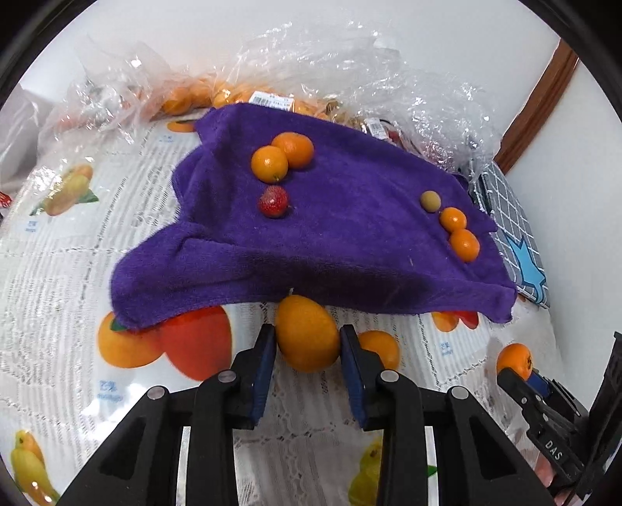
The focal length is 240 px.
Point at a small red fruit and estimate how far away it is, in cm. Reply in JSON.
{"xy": [273, 204], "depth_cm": 16.6}
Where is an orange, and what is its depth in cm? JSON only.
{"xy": [268, 162], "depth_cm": 17.9}
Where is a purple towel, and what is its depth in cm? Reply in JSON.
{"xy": [357, 241], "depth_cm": 19.4}
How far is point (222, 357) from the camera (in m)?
0.120
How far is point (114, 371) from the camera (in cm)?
9.0
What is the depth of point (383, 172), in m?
0.279
